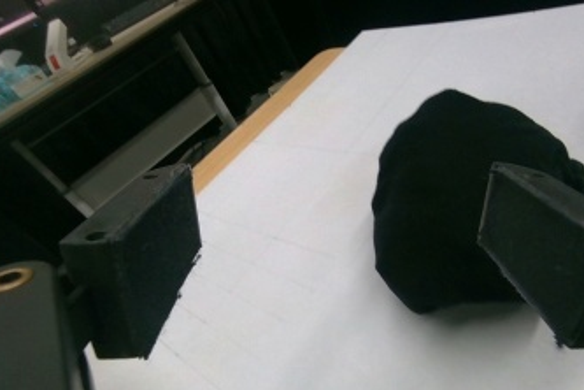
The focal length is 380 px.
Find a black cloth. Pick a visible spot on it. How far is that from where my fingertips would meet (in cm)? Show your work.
Where the fingertips would meet: at (338, 194), depth ≈ 10.8 cm
Black cloth: at (463, 132), depth ≈ 21.9 cm
Ahead = object depth - fingertip depth = 21.9 - 10.8 = 11.1 cm
Right of the fingertips ≈ 7.7 cm
Down from the fingertips ≈ -4.1 cm
Straight-line distance = sqrt(ahead^2 + right^2 + down^2) = sqrt(11.1^2 + 7.7^2 + (-4.1)^2) = 14.1 cm
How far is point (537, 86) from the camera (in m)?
0.35
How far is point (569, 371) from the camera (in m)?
0.18
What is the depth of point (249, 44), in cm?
202.2
